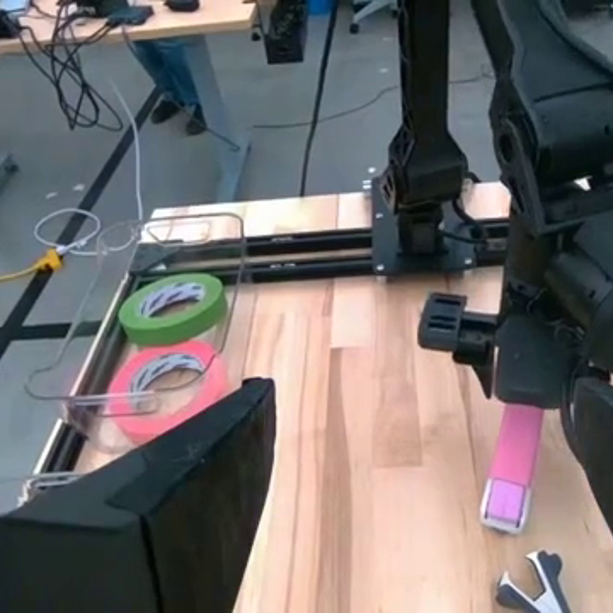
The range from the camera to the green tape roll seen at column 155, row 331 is 60.8 centimeters.
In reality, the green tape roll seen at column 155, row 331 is 11.4 centimeters wide.
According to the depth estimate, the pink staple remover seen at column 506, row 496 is 43.9 centimeters from the camera.
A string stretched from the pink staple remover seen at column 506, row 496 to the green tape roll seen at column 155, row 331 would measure 40.8 centimeters.
